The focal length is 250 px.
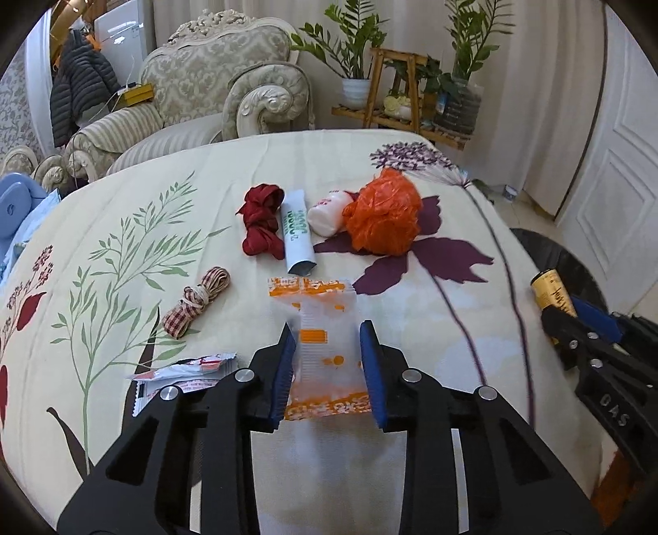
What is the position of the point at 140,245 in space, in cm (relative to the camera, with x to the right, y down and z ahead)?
(-17.8, -1.9, 19.0)

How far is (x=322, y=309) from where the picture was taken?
0.404 feet

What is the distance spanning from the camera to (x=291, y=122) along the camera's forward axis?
0.867 m

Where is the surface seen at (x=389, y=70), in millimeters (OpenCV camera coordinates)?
(261, -859, 850)

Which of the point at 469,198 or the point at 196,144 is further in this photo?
the point at 196,144

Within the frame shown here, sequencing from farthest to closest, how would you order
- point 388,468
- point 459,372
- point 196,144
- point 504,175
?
point 504,175 → point 196,144 → point 459,372 → point 388,468

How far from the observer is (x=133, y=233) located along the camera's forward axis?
0.203m

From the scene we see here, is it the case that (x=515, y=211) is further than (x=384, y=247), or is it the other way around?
(x=515, y=211)

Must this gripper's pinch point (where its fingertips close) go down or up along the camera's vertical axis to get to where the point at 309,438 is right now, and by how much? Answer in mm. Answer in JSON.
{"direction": "down", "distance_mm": 46}

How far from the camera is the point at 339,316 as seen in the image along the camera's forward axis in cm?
12.2

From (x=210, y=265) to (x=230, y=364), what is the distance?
0.082 metres

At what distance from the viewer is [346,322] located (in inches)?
4.75

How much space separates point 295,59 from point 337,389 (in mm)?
1693

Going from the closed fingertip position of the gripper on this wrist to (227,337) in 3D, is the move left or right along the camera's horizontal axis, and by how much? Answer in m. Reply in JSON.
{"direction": "left", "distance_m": 0.059}

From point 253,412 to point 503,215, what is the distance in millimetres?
1664

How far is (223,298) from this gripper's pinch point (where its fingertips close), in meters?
0.073

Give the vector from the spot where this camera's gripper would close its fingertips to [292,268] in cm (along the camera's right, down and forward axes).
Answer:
(-2.3, -3.3, 2.6)

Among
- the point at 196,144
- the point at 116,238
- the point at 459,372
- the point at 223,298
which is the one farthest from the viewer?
the point at 196,144

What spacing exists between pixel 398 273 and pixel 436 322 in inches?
1.67

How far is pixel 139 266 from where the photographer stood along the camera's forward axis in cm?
17.2

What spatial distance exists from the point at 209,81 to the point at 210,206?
1.434 m

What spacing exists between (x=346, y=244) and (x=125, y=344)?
0.580 ft

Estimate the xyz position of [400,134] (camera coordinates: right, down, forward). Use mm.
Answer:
(109, -203, 345)

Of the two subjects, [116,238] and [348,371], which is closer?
[348,371]

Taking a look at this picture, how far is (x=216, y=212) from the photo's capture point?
0.709ft

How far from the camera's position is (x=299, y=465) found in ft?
0.294

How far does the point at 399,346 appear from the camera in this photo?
13.0cm
